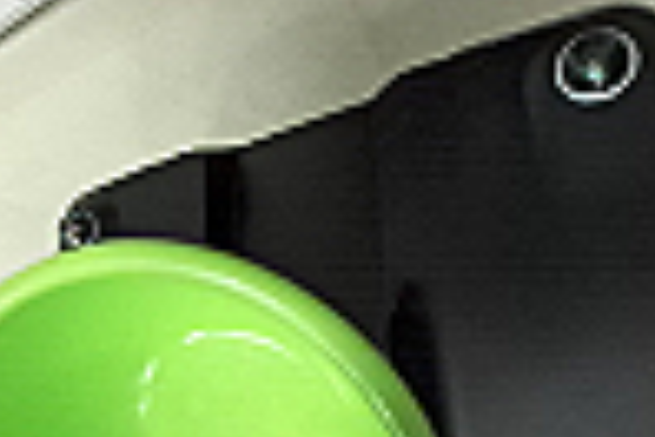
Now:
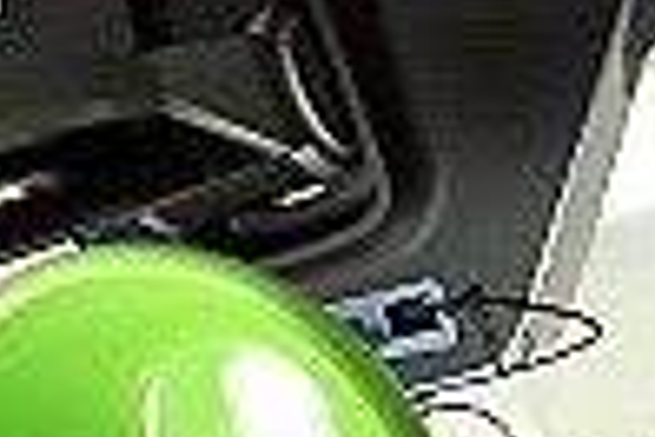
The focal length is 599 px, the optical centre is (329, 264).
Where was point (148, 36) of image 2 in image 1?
hidden
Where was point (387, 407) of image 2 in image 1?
moved
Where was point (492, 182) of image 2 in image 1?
out of view
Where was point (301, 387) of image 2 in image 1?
out of view
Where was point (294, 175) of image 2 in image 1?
out of view
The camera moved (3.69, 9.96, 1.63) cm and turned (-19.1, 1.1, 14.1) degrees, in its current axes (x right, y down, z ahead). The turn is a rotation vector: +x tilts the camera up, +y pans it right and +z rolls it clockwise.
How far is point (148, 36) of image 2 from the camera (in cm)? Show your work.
Match in image 1: hidden, so can't triangulate
Depth ≈ 54.6 cm
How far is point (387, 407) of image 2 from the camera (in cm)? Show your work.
Match in image 1: it moved, so can't triangulate
Depth ≈ 11.3 cm
